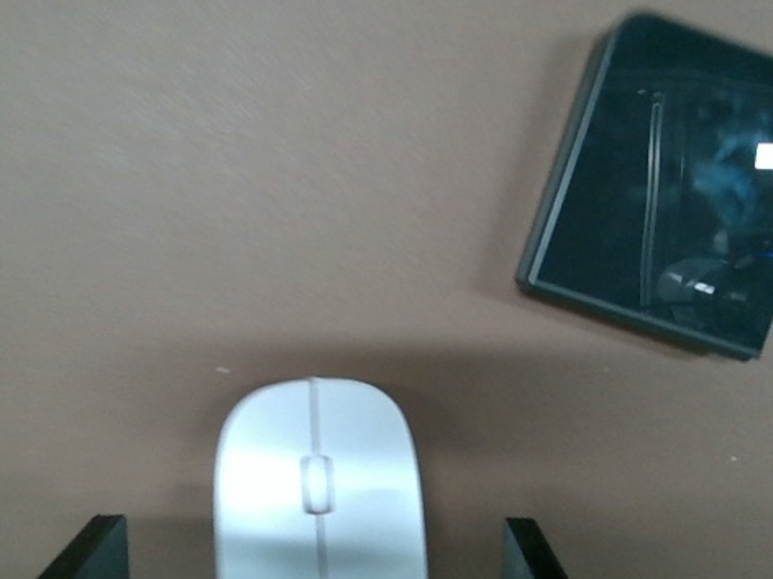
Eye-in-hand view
Listing the white mouse and the phone by position from left to right, someone accidentally reversed the order. Which ended up first, the white mouse or the phone? -> the phone
Copying the photo's arrangement of the phone and the white mouse onto a shelf, which side would the phone occupy, left or right? -> right
